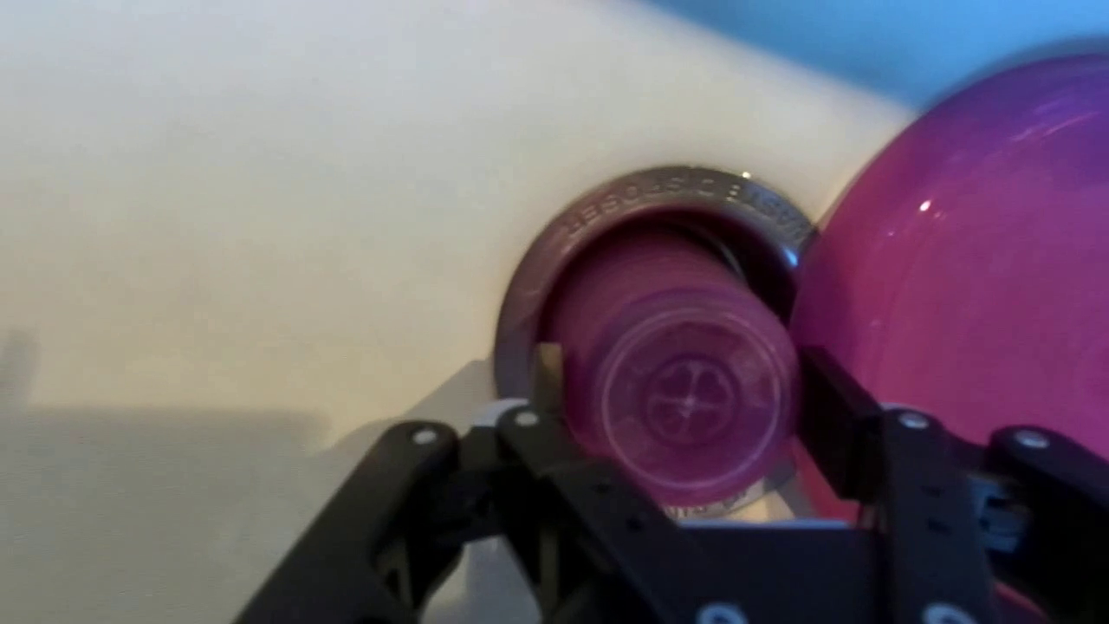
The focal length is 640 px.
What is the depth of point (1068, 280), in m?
0.19
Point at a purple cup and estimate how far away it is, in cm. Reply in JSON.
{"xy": [693, 433], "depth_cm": 15.2}
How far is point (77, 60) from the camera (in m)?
0.16
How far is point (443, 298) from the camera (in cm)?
18.1
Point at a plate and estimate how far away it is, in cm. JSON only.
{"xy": [979, 261], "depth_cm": 19.1}
